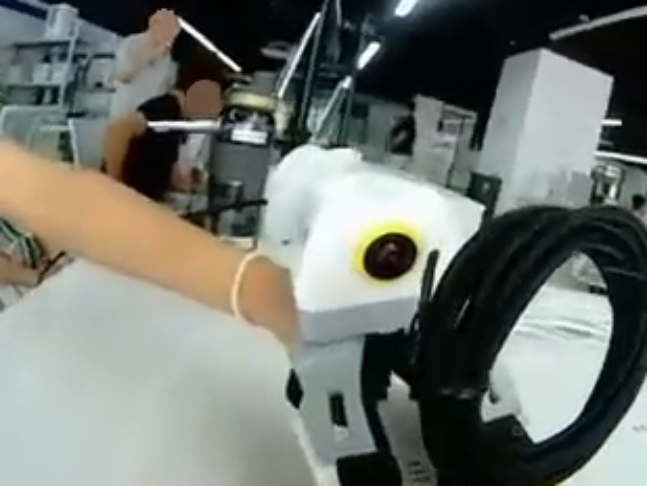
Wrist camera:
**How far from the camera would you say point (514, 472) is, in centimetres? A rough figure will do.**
Roughly 9 cm.

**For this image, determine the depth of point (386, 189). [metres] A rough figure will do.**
0.18 m, roughly.

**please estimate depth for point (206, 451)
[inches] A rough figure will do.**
Depth: 10 in.

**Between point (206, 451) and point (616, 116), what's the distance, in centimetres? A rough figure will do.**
I get 546 cm.

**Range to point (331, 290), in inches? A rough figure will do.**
I'd say 7 in.

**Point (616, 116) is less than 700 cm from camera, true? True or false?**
true

